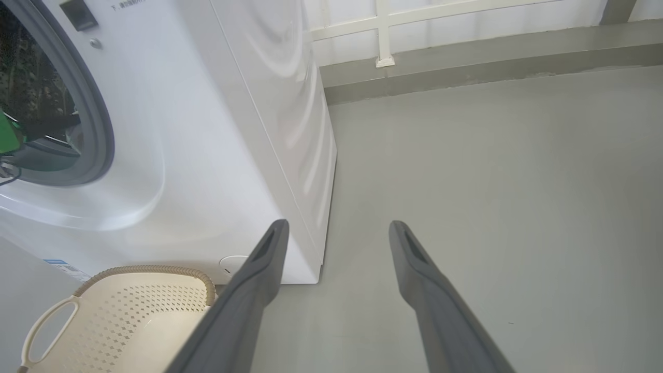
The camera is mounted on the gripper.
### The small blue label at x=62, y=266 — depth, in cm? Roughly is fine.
56 centimetres

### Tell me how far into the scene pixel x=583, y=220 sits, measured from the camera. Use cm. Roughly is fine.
49 centimetres

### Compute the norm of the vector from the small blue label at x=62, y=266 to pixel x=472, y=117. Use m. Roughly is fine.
1.18 metres

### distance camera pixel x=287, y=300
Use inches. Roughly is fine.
20 inches

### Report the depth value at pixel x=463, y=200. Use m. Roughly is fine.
0.59 metres

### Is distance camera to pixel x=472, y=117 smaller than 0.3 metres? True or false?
false

